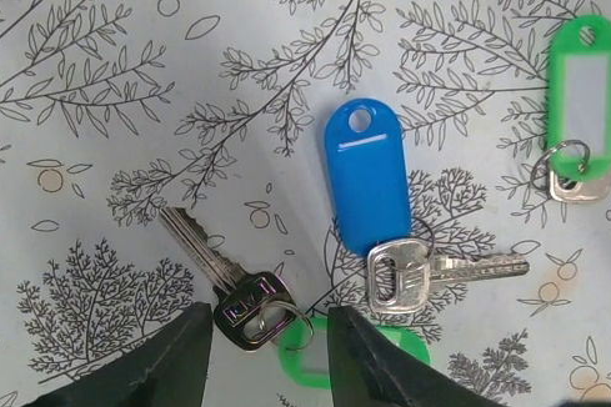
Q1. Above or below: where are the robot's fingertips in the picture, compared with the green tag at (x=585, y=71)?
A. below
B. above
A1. A

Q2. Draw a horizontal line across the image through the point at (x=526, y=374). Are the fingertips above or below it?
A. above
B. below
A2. A

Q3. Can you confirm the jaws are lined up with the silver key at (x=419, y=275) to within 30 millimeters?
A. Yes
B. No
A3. B

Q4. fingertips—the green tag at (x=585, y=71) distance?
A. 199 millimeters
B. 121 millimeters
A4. B

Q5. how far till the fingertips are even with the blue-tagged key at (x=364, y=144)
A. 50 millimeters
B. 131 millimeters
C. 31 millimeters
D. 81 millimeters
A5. C

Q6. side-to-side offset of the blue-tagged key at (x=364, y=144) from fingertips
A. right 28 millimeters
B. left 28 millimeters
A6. A

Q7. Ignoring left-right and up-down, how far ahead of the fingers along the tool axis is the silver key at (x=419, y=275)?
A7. 11 millimeters

